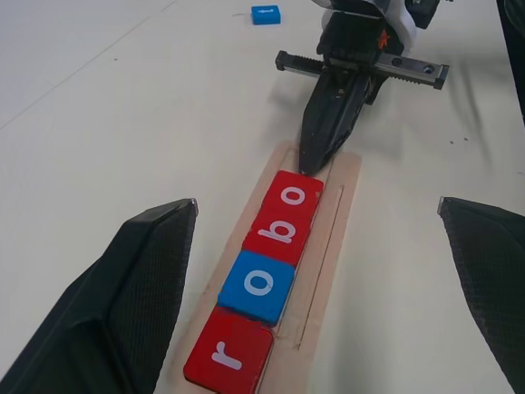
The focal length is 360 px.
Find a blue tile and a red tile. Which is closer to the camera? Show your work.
Blue tile: at (258, 282), depth ≈ 18.1 cm
Red tile: at (227, 361), depth ≈ 15.7 cm
Compare the depths: 15.7 < 18.1
Closer to the camera: red tile
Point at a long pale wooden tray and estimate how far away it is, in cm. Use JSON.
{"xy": [286, 370], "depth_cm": 15.9}
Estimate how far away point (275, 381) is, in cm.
15.5
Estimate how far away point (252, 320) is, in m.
0.17
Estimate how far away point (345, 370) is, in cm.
16.0
